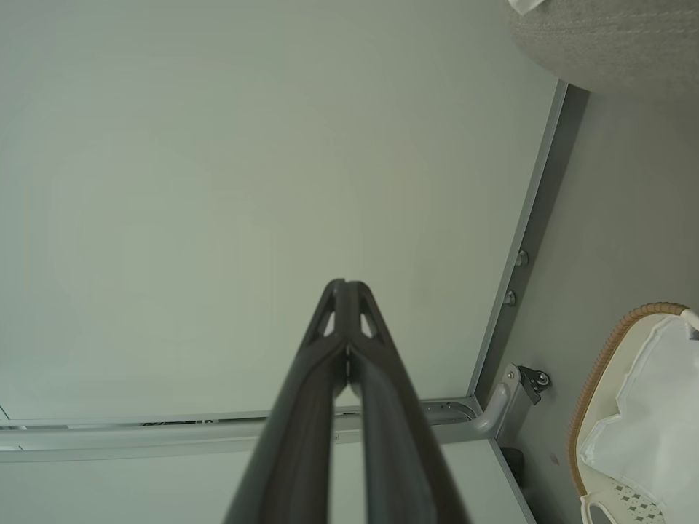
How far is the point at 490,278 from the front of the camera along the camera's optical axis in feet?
2.49

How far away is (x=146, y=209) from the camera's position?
59.7cm

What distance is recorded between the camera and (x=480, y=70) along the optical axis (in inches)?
21.98

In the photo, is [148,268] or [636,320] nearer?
[636,320]

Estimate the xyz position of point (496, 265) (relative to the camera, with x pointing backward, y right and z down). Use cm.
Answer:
(-74.5, 30.4, 0.7)

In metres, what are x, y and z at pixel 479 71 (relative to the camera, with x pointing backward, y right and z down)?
(-0.559, 0.204, -0.298)

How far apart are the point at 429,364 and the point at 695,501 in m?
0.52

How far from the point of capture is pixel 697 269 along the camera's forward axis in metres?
0.45

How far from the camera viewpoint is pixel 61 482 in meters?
0.66

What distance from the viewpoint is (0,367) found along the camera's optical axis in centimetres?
71.3

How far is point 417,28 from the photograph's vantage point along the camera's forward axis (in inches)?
20.50

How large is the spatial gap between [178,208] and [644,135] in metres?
0.73

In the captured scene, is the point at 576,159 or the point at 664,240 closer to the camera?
the point at 664,240

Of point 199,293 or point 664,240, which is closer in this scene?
point 664,240

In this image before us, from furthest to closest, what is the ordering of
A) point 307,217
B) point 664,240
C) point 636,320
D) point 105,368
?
1. point 105,368
2. point 307,217
3. point 664,240
4. point 636,320

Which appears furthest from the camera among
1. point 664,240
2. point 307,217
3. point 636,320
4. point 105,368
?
point 105,368

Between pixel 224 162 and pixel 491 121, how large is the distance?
0.45 meters

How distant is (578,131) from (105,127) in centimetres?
79.6

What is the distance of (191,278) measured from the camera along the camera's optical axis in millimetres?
672

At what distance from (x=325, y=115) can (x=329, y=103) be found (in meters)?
0.02

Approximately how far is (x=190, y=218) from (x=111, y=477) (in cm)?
54.9

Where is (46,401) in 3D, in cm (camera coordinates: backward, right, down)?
(-78.0, -70.2, 32.5)

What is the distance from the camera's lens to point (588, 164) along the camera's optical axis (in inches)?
24.36
